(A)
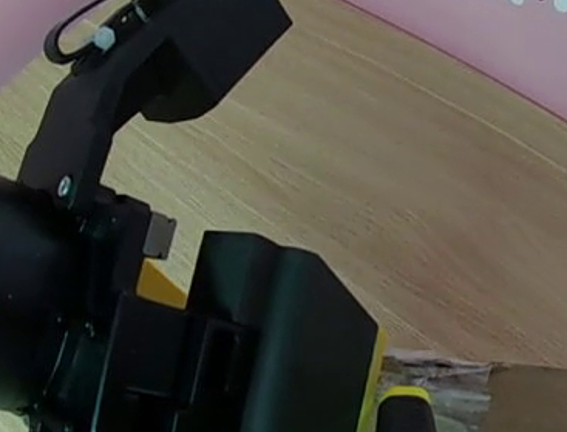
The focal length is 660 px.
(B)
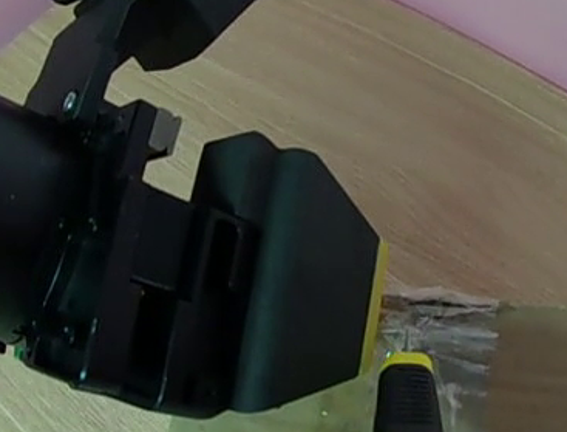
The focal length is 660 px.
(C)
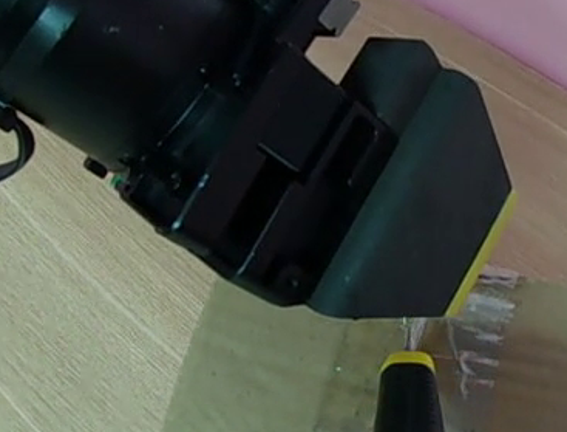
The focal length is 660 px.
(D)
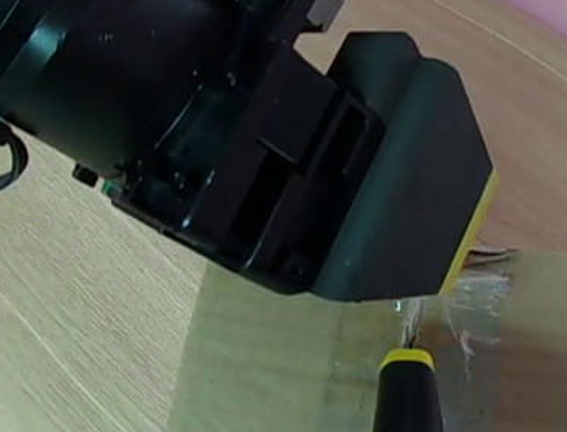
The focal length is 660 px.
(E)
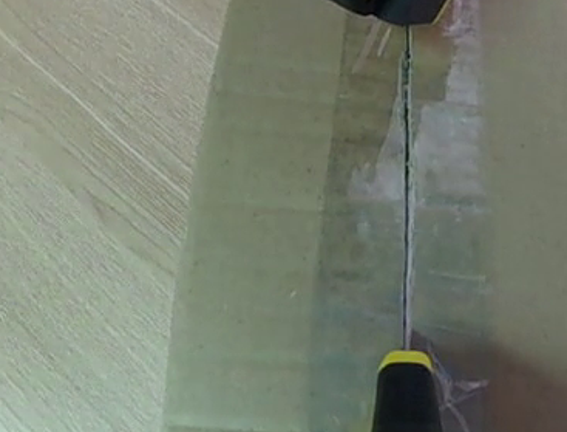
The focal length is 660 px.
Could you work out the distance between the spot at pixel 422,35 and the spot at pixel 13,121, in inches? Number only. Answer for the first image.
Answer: 13.9
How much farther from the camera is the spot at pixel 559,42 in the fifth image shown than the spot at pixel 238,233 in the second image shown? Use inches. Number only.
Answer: 3.0
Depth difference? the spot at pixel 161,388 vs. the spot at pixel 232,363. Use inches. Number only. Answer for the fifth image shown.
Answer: 6.5
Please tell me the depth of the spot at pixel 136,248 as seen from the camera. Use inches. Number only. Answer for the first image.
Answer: 5.3
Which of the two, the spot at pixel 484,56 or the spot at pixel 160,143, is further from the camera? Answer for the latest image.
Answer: spot at pixel 160,143
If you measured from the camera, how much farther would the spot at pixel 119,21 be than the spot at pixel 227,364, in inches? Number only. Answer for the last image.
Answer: 10.4
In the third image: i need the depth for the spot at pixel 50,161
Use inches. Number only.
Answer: 17.1
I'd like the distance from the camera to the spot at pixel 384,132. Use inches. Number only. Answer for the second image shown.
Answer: 17.5
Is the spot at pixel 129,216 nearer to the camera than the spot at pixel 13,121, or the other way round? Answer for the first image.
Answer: spot at pixel 129,216
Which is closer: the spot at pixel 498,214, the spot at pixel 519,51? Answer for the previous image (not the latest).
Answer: spot at pixel 498,214
